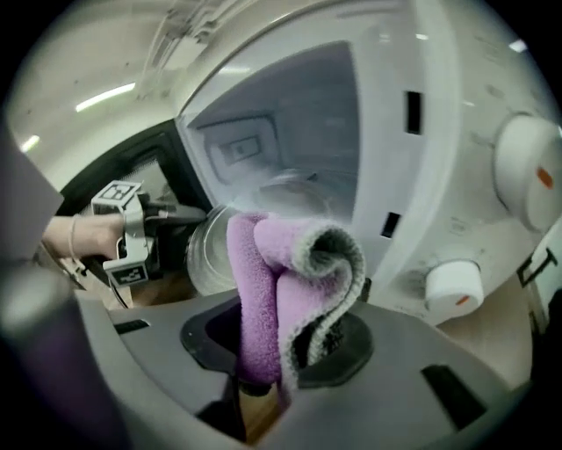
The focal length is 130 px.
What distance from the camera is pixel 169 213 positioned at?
0.560ft

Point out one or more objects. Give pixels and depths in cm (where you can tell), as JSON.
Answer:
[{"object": "cloth", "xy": [294, 263]}, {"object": "plate", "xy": [206, 250], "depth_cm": 20.9}]

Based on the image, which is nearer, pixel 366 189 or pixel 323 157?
pixel 366 189

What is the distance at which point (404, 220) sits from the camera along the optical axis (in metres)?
0.077

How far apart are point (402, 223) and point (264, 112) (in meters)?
0.390

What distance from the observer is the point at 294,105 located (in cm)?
27.1

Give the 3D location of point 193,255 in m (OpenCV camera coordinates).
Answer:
(-0.154, 0.056, 0.204)

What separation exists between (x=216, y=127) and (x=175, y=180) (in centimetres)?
14.1

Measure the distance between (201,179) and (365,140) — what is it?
0.294 meters

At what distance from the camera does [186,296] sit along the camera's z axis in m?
0.168

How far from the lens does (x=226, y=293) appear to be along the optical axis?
0.267 ft

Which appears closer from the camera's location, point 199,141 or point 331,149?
point 199,141

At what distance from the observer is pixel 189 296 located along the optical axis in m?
0.168

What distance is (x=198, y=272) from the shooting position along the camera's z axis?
18.6 centimetres

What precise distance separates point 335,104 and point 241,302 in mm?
380

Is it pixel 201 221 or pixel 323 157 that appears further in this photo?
pixel 323 157

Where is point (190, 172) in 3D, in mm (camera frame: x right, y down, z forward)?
(-188, -105, 232)

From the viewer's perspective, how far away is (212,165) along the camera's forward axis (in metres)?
0.263
